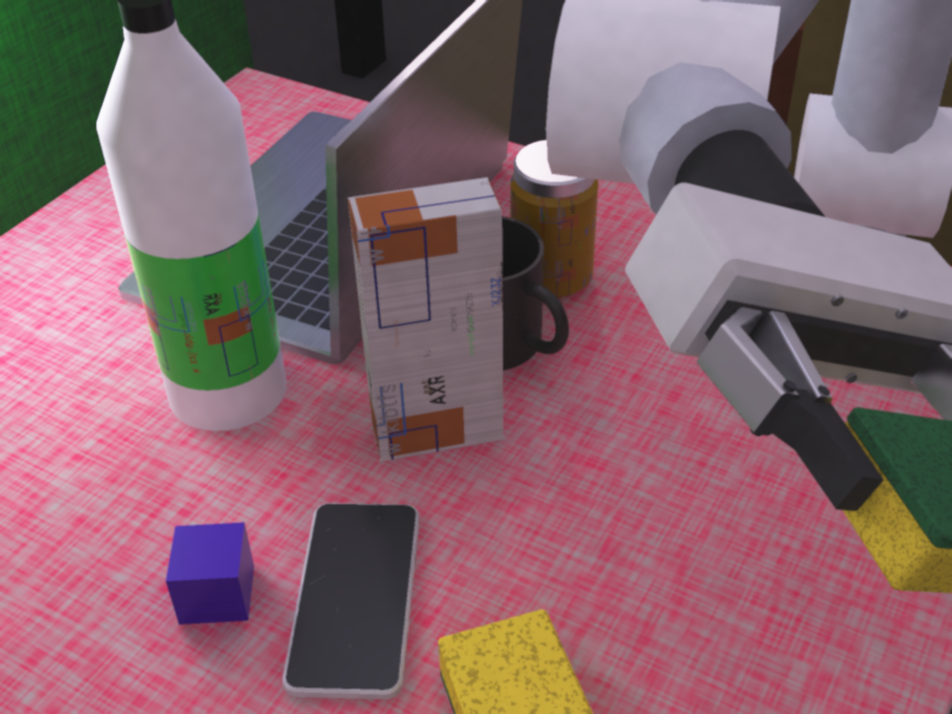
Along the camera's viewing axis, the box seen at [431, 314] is 0.76 meters out.
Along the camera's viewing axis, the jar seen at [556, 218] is 0.91 meters out.
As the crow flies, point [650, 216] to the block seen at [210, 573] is 0.53 meters.
